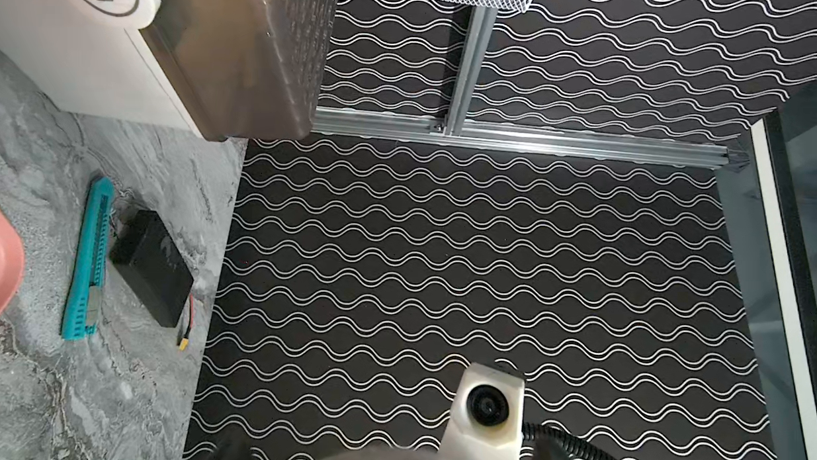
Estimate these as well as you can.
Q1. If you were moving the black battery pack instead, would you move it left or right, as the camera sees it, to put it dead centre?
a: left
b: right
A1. b

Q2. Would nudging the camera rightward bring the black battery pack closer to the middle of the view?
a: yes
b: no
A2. b

